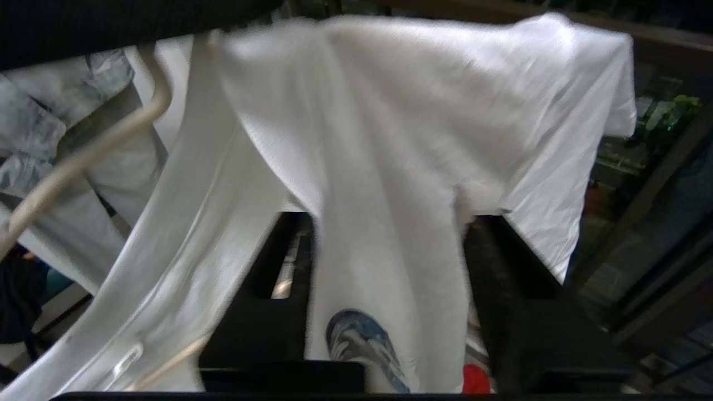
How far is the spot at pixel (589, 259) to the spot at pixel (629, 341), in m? 0.232 metres
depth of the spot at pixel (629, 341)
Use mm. 782 millimetres
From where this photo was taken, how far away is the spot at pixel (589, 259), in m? 0.730 metres
